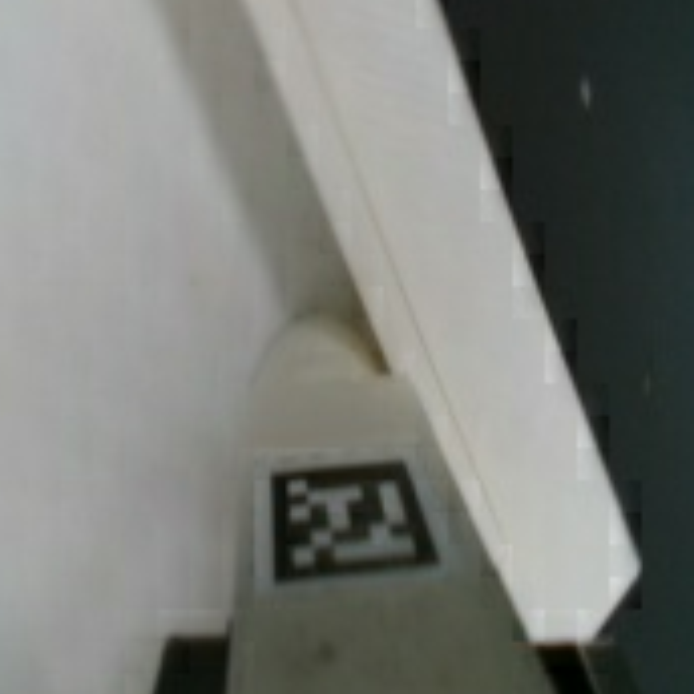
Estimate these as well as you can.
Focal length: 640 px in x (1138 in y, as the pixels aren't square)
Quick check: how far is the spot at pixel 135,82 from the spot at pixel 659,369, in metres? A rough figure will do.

around 0.13 m

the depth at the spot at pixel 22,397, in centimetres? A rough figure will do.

around 14 cm

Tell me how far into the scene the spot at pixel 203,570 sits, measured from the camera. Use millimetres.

around 145 mm

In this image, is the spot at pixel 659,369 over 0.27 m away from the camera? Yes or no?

no

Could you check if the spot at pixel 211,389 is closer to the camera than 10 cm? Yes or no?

no

